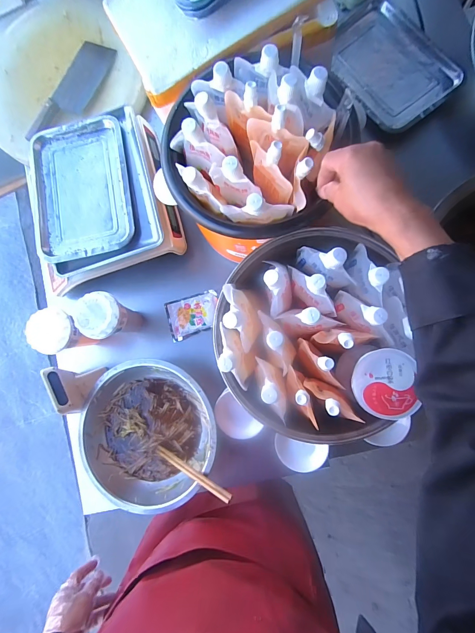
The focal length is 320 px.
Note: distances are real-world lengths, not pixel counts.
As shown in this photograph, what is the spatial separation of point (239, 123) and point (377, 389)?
0.438 metres

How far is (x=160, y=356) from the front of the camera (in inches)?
26.60

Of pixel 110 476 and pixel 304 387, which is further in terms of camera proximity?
pixel 110 476

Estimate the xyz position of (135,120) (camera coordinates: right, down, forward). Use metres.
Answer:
(-0.208, -0.400, 0.644)

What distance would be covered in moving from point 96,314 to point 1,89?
62.7 cm

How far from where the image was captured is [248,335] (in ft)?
1.561

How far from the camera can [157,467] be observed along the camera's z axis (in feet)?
2.113

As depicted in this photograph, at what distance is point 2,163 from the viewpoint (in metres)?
1.020

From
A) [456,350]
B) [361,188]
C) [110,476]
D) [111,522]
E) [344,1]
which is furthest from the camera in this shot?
[111,522]

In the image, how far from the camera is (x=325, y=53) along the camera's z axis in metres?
0.515

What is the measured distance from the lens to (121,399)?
25.97 inches

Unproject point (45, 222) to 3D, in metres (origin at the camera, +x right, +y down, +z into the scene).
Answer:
(-0.384, -0.188, 0.632)

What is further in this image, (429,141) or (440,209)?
(429,141)

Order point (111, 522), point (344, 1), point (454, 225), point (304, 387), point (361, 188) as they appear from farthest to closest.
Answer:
point (111, 522)
point (344, 1)
point (454, 225)
point (304, 387)
point (361, 188)

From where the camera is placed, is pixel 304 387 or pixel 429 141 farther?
pixel 429 141

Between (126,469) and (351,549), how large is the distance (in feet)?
3.257

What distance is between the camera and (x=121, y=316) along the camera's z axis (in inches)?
23.50

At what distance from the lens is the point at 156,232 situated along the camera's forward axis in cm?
60.4

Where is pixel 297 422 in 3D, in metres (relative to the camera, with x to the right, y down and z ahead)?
(0.088, 0.157, 0.465)

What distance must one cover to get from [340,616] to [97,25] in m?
1.919

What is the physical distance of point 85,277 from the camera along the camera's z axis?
0.655m

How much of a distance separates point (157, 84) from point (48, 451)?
1.544 metres

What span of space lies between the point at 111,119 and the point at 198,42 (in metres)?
0.249
